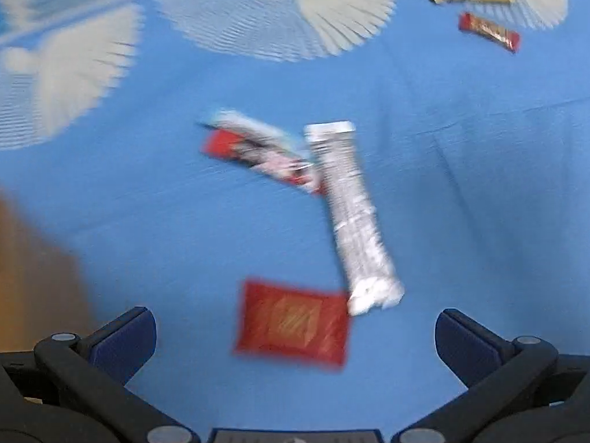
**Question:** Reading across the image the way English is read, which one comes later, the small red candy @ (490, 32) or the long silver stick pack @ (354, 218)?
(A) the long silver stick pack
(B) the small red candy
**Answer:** B

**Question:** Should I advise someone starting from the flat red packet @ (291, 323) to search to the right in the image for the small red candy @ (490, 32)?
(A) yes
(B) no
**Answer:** A

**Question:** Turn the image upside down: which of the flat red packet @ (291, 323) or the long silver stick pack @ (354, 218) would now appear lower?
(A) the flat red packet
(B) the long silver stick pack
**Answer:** B

